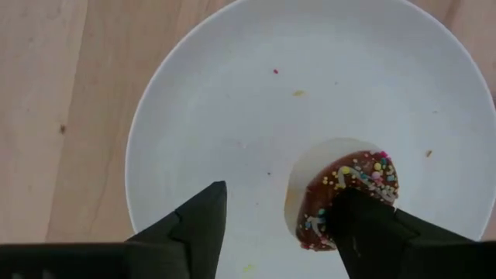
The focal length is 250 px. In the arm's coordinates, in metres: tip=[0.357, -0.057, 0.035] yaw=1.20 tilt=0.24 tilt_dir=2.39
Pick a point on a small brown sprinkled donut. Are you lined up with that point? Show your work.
Small brown sprinkled donut: pixel (329, 184)
Spot straight below the gripper: (262, 167)
Gap right in the picture ≈ 0.018 m
Gap up in the picture ≈ 0.005 m (measured in the arm's xy plane; from this camera angle, the point appears below the landing spot)
Picture right, in the arm's axes = (cos(yaw), sin(yaw)) = (cos(1.20), sin(1.20)) = (0.362, 0.932)
Picture up, in the arm's axes = (-sin(yaw), cos(yaw)) = (-0.932, 0.362)
Move = gap right · picture right + gap up · picture up = 0.018 · (0.362, 0.932) + 0.005 · (-0.932, 0.362) = (0.002, 0.019) m
Target = tip + move = (0.357, -0.057) + (0.002, 0.019) = (0.359, -0.038) m
Distance to move = √(0.002² + 0.019²) = 0.019 m
Lined up (within 0.02 m)? 0.019 < 0.02, so yes
